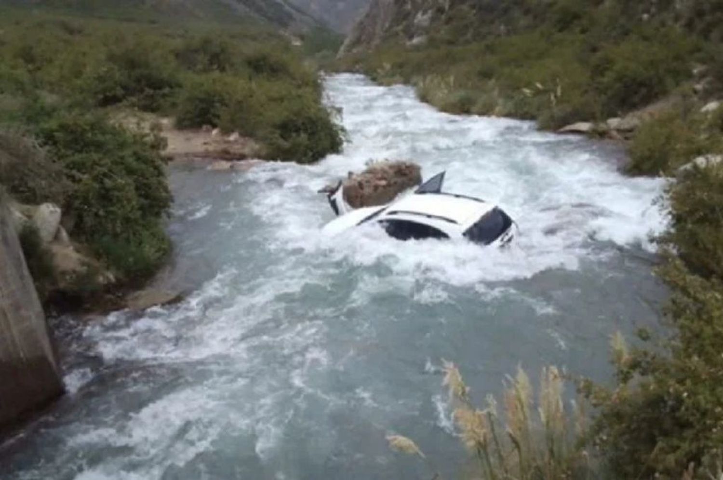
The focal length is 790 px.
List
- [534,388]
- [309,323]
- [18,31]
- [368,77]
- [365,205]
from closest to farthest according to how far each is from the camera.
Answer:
[534,388] → [309,323] → [365,205] → [18,31] → [368,77]

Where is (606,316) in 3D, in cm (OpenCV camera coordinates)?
(373, 116, 1202)

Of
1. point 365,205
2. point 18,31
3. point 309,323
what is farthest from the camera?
point 18,31

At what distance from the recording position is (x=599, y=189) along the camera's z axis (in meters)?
19.0

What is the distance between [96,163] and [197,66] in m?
20.5

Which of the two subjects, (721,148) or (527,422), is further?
(721,148)

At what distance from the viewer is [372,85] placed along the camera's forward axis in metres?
50.2

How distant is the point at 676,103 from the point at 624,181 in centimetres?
751

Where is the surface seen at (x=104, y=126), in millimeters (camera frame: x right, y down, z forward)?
(-5279, -2320, 16219)

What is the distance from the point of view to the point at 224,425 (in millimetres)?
9344

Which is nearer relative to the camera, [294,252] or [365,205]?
[294,252]

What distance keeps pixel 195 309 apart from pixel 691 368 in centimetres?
842

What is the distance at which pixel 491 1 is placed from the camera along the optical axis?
58031 millimetres

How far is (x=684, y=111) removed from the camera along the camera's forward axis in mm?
24297

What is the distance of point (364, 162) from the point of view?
77.6ft

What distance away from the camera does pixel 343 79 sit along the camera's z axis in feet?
184

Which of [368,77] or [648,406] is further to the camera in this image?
[368,77]

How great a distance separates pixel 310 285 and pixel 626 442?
7670mm

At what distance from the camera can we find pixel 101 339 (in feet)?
38.1

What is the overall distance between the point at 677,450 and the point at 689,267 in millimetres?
6761

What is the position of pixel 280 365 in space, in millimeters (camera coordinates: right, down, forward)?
(-1107, 1714, 10828)

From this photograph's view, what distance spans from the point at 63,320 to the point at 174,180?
384 inches

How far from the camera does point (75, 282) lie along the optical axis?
12.4m
